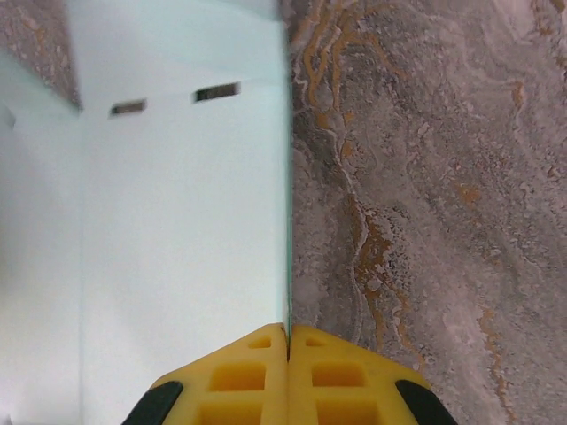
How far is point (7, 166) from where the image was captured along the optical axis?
17.0 centimetres

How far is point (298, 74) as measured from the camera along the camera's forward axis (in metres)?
0.138

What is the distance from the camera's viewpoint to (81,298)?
0.162m

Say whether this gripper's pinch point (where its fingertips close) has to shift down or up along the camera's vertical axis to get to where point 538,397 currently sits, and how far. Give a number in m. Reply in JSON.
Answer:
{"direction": "down", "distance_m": 0.035}

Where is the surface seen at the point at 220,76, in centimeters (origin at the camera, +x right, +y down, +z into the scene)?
(-2.7, -5.7, 14.4)

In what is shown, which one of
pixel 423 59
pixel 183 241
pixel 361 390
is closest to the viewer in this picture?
pixel 361 390

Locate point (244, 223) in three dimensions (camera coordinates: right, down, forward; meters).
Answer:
(-0.017, 0.004, 0.144)

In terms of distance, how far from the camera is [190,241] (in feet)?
0.488

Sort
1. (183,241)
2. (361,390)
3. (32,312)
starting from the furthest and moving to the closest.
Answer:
(32,312)
(183,241)
(361,390)

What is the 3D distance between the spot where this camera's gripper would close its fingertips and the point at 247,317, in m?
0.055

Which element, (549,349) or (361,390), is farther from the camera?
(549,349)

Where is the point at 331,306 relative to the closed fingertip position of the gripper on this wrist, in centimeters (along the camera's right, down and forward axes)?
(1.9, 0.4, 5.2)

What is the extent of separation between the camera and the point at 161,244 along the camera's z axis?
15.2cm

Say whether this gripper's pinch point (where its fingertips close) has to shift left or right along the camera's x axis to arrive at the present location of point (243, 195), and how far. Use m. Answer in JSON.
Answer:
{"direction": "left", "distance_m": 0.018}

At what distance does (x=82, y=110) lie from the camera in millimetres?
159

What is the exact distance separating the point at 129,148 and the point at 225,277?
72 mm

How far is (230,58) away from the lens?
5.60 inches

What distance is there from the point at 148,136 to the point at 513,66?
0.146 m

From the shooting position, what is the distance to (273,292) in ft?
0.469

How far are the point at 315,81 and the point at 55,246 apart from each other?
0.144 meters

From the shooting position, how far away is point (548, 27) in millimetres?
118

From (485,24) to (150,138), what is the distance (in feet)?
0.454

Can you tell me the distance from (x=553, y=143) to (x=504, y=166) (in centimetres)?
1.7

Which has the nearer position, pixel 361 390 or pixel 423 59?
pixel 361 390

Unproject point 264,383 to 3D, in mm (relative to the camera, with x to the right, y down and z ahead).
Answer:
(-4, 32, 64)

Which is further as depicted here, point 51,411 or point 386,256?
point 51,411

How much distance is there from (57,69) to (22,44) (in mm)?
23
